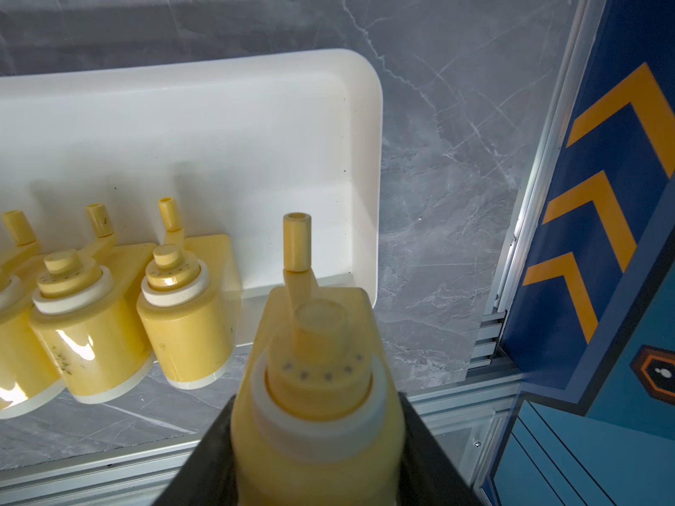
Query: How far from the camera would you say pixel (239, 109) is? Roughly is fine.
Result: About 187 mm.
Query: How far from the camera would you say pixel (611, 227) is? Roughly is fine.
Result: About 289 mm.
Query: How far from the camera would you say pixel (620, 450) is? Roughly is fine.
Result: About 307 mm.
Query: How far from the camera would you say pixel (492, 137) is? Roughly is fine.
Result: About 245 mm.
Query: How far from the camera would you say pixel (178, 258) is? Roughly is fine.
Result: About 151 mm.
Query: How far from the camera would you say pixel (526, 203) is? Roughly is fine.
Result: About 311 mm.
Query: How far away does pixel (520, 373) sit from the point where this was shot? Roughly is fine.
Result: About 414 mm.
